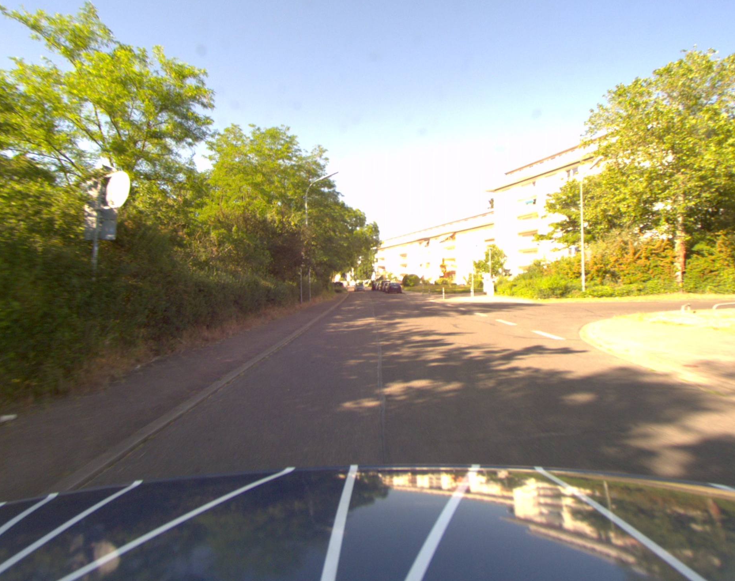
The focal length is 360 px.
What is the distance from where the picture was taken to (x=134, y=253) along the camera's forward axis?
22.1 ft

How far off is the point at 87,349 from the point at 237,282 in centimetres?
711

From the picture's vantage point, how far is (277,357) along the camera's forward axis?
26.7 ft

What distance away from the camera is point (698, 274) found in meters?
23.5

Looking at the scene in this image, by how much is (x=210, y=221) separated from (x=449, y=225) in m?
68.0

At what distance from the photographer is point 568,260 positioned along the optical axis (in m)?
28.2

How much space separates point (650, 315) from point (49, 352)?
46.4 feet

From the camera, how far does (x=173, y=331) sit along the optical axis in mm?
7679

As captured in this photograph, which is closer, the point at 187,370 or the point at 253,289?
the point at 187,370

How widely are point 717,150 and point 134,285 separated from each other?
2778cm

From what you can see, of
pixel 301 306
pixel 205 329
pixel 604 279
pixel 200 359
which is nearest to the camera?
pixel 200 359

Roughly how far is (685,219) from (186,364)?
29853mm

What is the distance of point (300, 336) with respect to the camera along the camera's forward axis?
11.3m

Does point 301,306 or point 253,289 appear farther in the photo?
point 301,306

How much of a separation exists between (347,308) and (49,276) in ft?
56.2

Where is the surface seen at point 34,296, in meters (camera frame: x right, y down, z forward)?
(-4.43, 0.08, 4.60)

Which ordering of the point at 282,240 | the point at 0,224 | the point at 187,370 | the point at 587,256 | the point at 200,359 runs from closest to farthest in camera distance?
the point at 0,224, the point at 187,370, the point at 200,359, the point at 282,240, the point at 587,256

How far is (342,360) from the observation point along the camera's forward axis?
7573 millimetres

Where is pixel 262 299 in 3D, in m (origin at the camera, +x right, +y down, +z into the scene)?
(-4.09, 0.34, 13.68)

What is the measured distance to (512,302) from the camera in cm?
1780

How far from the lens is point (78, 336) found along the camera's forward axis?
5.14 metres

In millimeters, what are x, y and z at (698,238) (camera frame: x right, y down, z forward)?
(21567, -3410, 24413)

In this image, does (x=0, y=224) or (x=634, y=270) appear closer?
(x=0, y=224)
